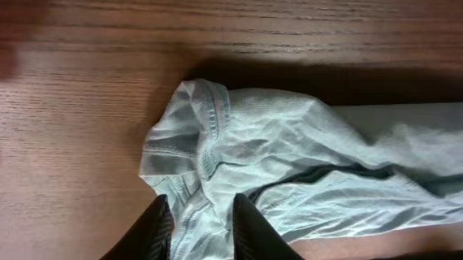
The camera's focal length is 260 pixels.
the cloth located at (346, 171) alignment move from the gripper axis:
3.4 inches right and 1.1 inches down
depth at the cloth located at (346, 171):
6.2 inches
